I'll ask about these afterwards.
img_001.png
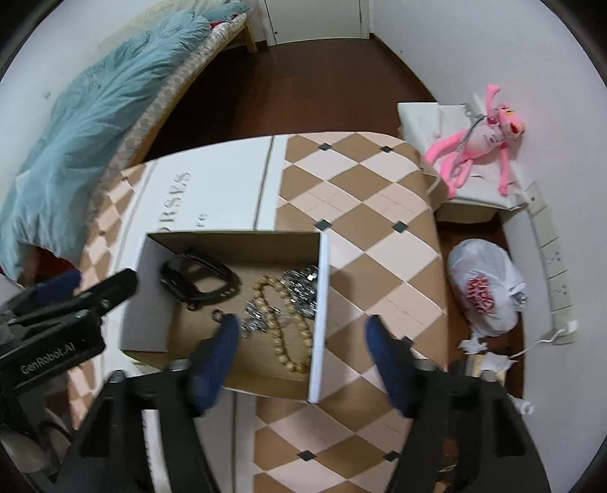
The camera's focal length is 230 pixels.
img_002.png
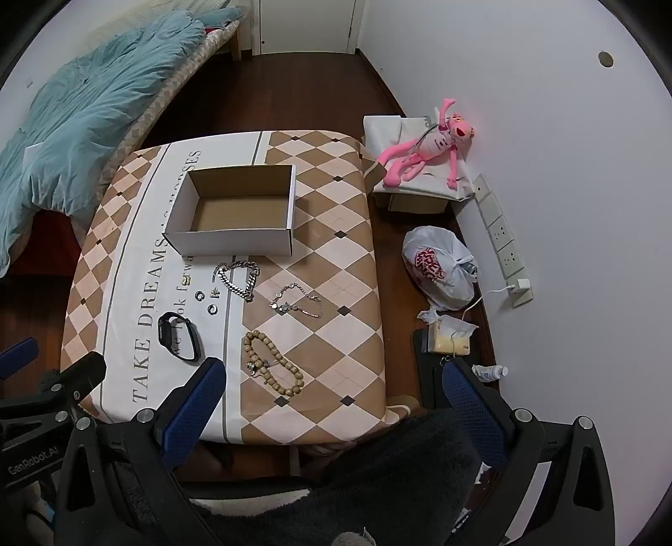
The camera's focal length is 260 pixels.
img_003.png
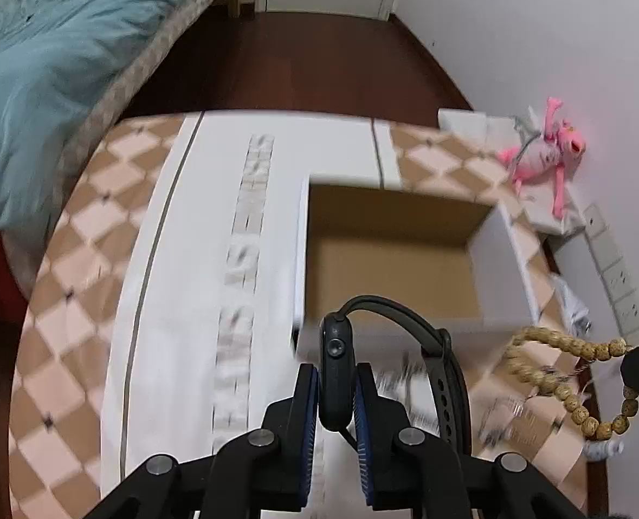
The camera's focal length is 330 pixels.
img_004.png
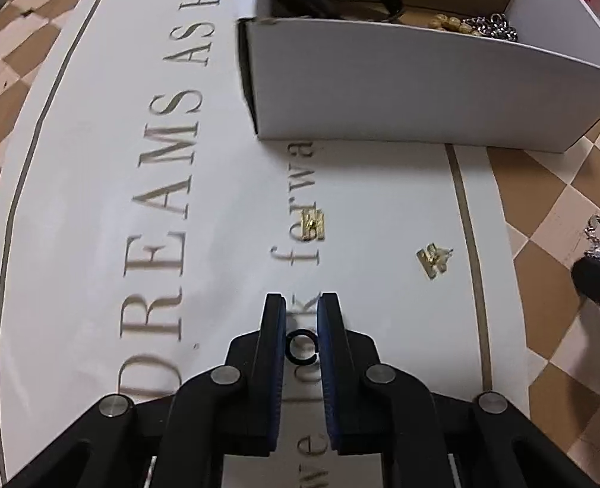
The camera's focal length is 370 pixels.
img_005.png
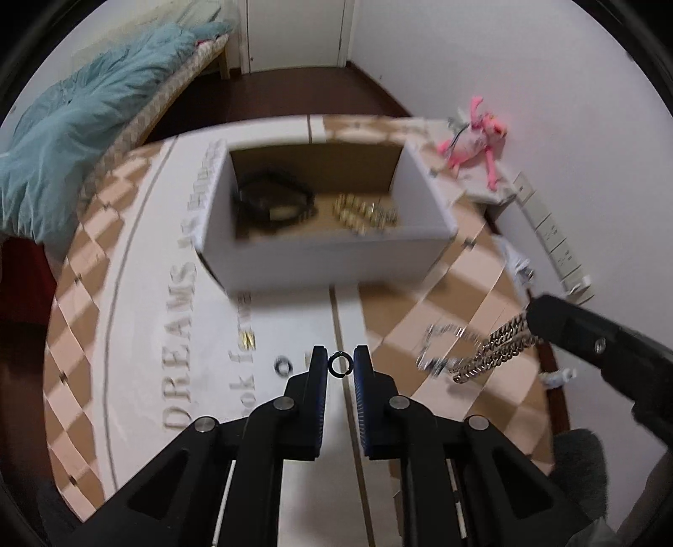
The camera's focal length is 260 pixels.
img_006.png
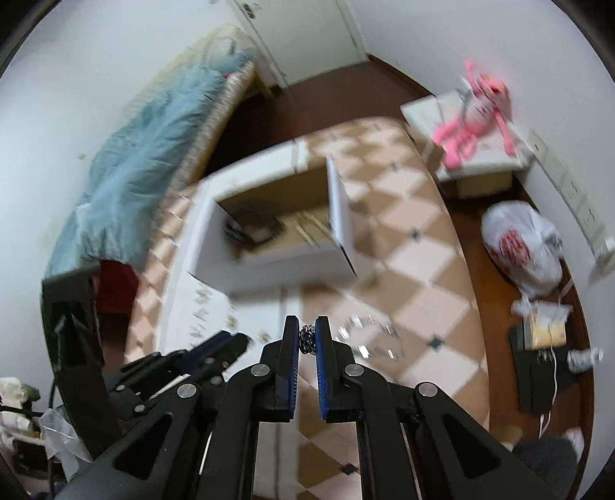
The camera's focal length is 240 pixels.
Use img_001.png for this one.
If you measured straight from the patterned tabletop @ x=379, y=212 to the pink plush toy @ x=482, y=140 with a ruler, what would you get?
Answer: It comes to 56.5cm.
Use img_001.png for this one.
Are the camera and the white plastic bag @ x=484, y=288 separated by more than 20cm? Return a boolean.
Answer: true
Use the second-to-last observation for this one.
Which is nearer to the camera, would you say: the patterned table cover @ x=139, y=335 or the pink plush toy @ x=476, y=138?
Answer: the patterned table cover
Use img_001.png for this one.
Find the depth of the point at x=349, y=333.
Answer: Looks like 20.5cm.
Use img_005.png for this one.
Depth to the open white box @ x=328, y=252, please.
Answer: It's roughly 17.1cm from the lens.
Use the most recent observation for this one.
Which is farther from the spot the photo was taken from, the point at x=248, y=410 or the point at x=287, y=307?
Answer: That's the point at x=287, y=307.
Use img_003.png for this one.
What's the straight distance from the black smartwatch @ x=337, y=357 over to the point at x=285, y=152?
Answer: ~31.3cm
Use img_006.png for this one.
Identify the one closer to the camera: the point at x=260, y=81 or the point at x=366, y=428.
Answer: Pretty sure it's the point at x=366, y=428.
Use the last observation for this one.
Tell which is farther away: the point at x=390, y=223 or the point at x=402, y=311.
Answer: It's the point at x=390, y=223.
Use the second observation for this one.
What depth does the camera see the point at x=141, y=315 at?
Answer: 31.1cm from the camera.
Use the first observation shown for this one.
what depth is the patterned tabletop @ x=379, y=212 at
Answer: Maybe 24.3cm.
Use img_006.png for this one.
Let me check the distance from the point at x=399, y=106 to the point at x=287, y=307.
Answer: Estimated: 139.1cm.
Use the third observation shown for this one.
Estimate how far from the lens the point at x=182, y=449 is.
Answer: About 20.0cm.
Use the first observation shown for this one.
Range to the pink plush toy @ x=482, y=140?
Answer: The depth is 46.0cm.
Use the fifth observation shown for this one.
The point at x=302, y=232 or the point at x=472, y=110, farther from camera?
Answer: My answer is the point at x=472, y=110.
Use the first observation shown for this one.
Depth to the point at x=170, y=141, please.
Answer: About 106.1cm.
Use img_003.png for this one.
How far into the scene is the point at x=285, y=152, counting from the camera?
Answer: The point at x=285, y=152 sits about 36.7cm away.
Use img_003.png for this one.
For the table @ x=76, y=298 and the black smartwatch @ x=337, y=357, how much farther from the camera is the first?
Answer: 15.1cm behind.
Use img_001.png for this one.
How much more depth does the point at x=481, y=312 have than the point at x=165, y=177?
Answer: Around 11.8cm, I think.
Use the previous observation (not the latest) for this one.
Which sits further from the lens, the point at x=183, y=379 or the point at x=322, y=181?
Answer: It would be the point at x=322, y=181.
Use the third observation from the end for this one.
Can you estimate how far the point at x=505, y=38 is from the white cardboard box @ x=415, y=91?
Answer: It's about 12.9cm.
